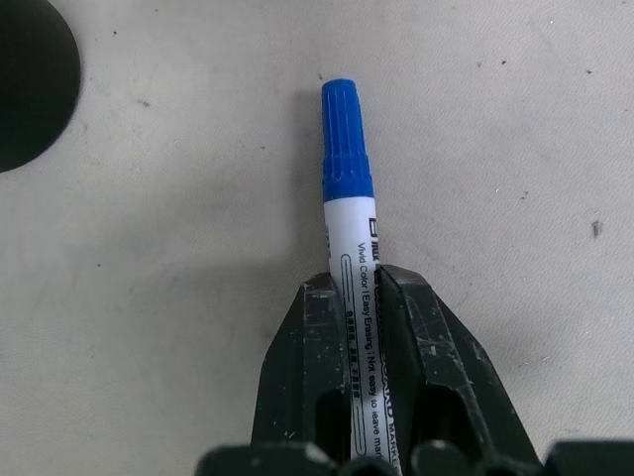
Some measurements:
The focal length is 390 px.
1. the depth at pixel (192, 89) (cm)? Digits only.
12.4
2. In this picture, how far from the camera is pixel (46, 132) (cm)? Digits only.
12.7
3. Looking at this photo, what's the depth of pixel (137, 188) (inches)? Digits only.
4.8
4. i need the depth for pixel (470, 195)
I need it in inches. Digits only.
4.4
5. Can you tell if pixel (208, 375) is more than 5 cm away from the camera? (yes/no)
yes
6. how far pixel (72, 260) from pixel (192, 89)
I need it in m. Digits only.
0.067
